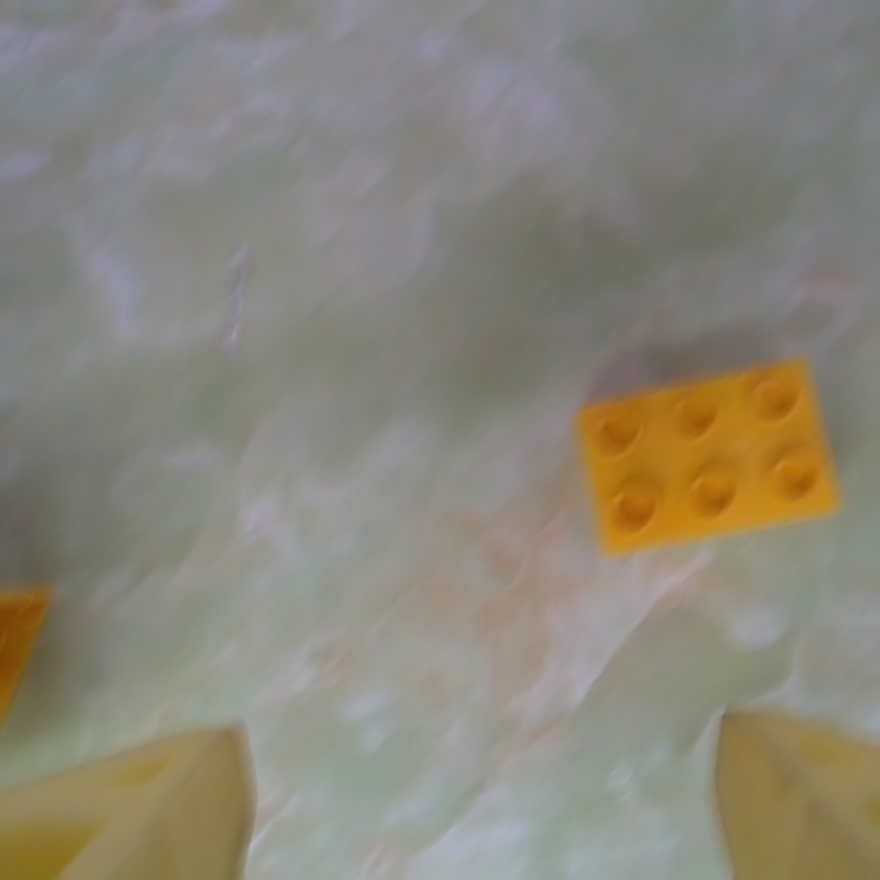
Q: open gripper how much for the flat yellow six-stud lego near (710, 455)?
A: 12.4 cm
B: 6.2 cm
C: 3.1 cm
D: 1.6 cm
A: C
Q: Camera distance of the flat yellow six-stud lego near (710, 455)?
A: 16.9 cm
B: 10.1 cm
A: A
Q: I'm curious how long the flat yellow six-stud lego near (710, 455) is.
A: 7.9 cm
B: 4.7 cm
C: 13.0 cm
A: B
